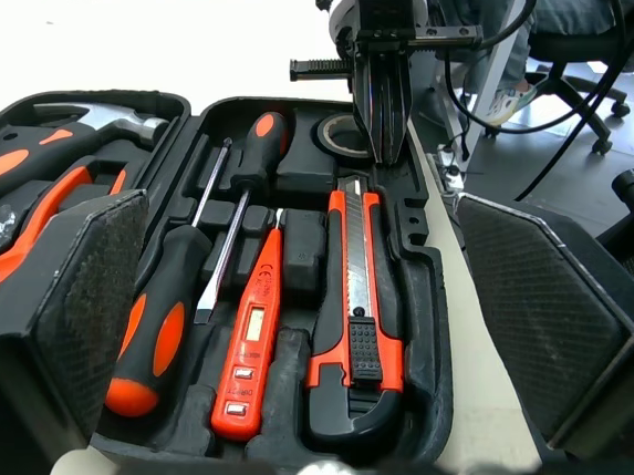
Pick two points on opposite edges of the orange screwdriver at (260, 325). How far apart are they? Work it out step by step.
True span ≈ 1.7 cm
Edge pixels: (236, 320), (275, 328)
Span in pixels = √((275 - 236)² + (328 - 320)²) = 40 px
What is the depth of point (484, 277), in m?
0.088
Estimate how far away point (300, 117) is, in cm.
29.8
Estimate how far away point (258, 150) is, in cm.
26.6
